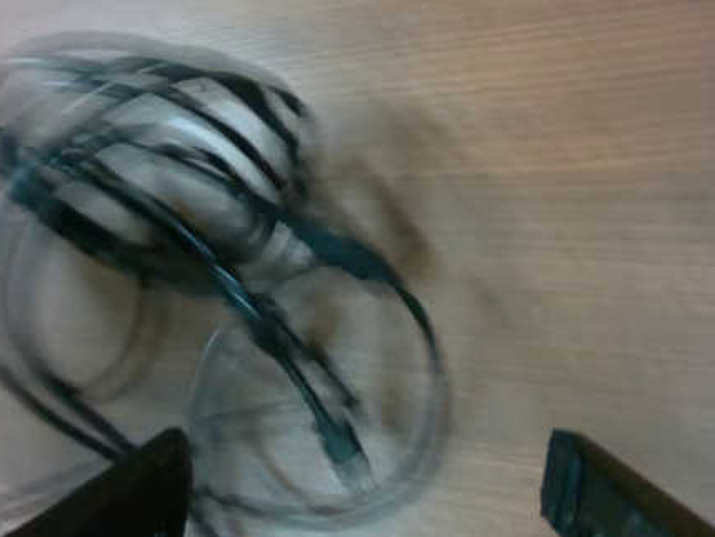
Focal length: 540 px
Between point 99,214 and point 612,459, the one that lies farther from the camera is point 99,214.
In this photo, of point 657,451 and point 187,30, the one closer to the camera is point 657,451.
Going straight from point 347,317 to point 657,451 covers 0.102 m.
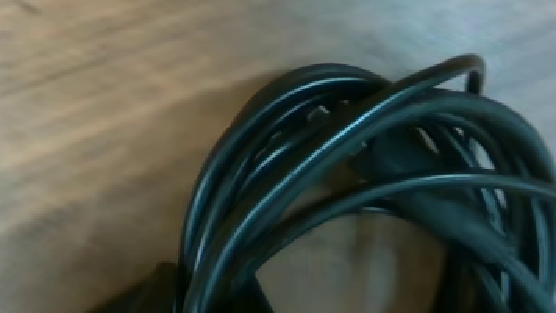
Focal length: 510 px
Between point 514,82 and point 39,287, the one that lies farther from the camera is point 514,82.
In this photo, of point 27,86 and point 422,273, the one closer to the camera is point 27,86.
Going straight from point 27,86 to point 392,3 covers 0.084 m.
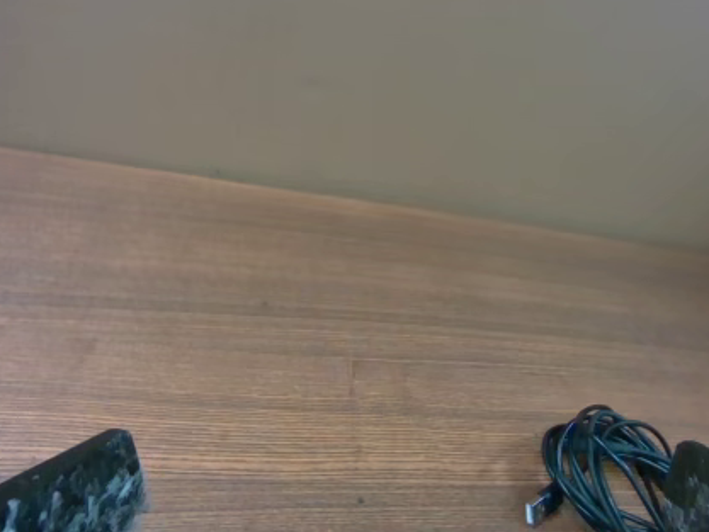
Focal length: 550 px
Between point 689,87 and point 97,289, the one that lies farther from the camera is point 689,87.
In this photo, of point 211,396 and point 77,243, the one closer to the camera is point 211,396.
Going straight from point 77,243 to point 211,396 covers 0.197 m.
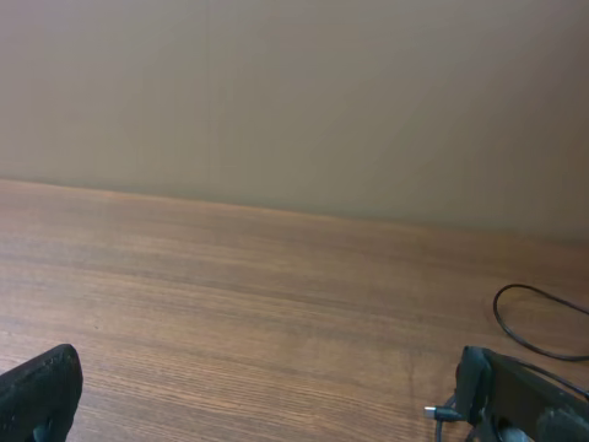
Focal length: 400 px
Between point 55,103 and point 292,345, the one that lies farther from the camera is point 55,103.
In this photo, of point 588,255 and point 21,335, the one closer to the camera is point 21,335.
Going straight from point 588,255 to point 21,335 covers 0.702 m.
